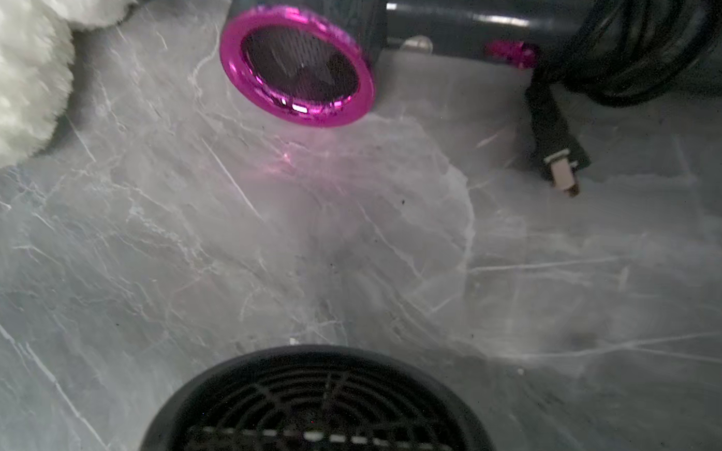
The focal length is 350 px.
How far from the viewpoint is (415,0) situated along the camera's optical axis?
17.1cm

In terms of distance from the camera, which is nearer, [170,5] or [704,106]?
[704,106]

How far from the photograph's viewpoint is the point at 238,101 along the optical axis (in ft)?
0.708

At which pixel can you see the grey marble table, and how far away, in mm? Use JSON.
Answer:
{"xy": [112, 285], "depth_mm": 192}

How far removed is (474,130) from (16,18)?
0.839 ft

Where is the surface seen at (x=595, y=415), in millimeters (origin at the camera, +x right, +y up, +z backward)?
(100, -77, -157)

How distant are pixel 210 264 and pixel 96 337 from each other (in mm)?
80

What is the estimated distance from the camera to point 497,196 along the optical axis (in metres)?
0.186

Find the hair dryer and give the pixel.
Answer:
[316,445]

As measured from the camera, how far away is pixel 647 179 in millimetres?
182

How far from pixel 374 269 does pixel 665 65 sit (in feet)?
0.484

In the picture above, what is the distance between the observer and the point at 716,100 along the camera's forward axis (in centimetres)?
19.0

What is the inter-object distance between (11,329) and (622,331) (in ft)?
1.100

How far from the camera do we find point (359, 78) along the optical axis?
0.165 m

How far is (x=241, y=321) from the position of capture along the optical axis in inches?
7.08

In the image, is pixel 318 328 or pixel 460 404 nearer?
pixel 460 404

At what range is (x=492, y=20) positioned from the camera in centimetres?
16.9

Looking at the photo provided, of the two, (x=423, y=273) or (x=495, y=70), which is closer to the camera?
(x=423, y=273)

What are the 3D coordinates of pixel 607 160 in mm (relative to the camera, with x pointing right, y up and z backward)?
(119, 29, -186)
